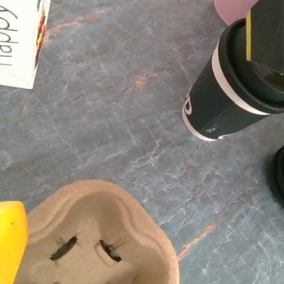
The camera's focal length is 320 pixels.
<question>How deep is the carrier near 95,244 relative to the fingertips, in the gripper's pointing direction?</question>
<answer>approx. 3.8 inches</answer>
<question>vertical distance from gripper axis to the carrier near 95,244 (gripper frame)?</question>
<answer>down 5.2 inches</answer>
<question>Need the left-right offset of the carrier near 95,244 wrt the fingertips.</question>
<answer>left 2.0 inches</answer>
